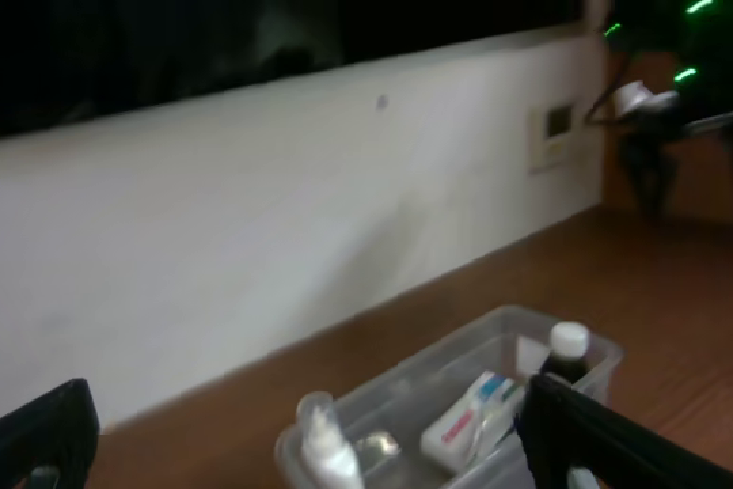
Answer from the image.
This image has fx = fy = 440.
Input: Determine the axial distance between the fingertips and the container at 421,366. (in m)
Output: 0.285m
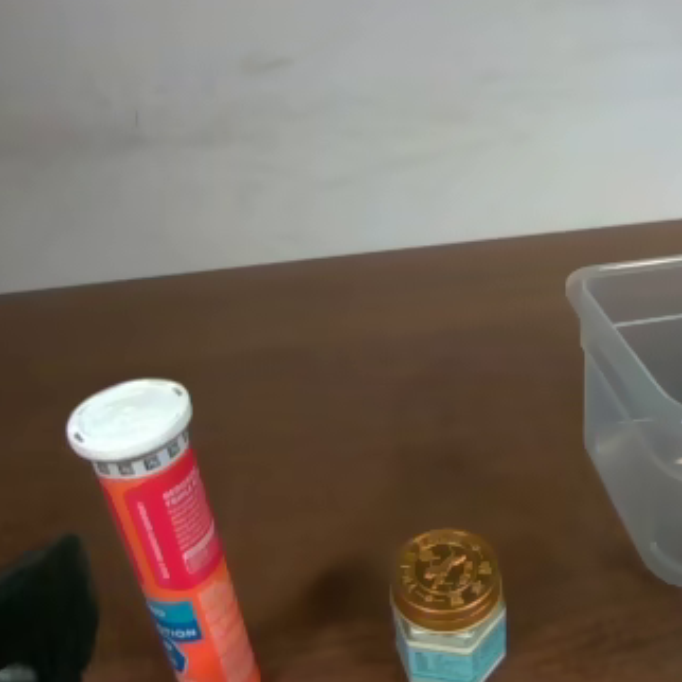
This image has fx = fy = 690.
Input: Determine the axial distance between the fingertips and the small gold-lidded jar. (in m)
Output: 0.096m
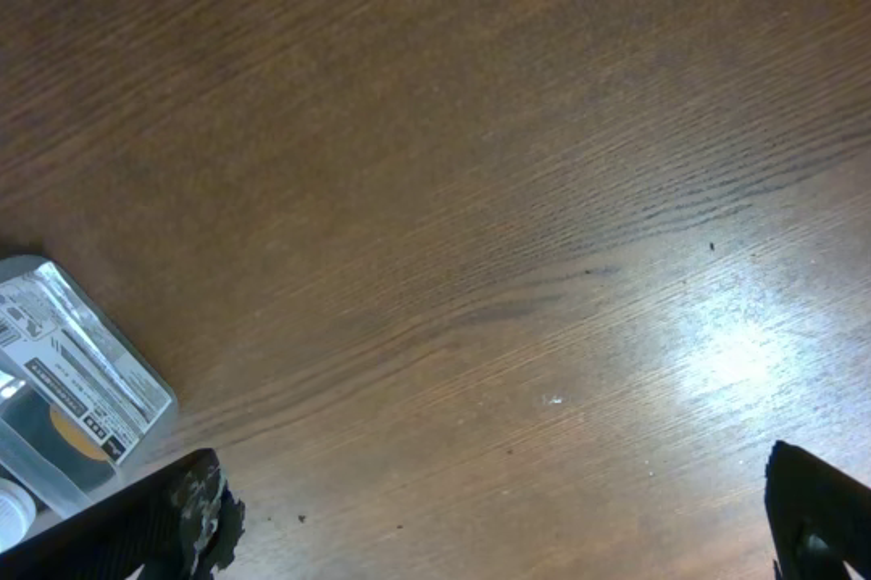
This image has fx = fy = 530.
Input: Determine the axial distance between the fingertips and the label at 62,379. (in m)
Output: 0.115m
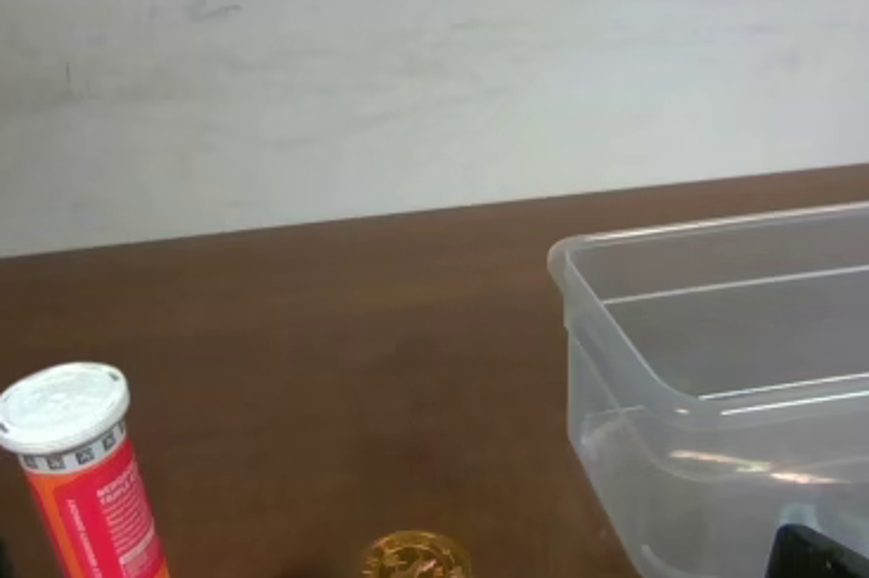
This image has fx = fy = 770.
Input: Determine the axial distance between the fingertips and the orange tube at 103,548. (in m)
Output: 0.086m
